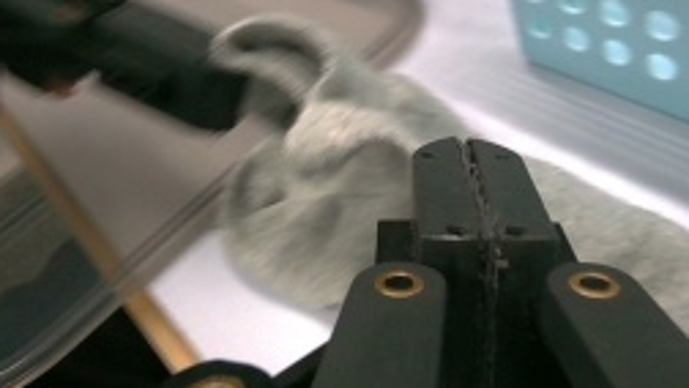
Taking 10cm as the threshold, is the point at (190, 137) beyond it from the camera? yes
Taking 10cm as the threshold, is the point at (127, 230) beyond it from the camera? yes
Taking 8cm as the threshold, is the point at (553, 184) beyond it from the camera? yes
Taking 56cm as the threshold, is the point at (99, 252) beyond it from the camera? no
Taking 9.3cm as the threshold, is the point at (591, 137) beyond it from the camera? yes
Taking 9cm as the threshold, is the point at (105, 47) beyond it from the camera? yes
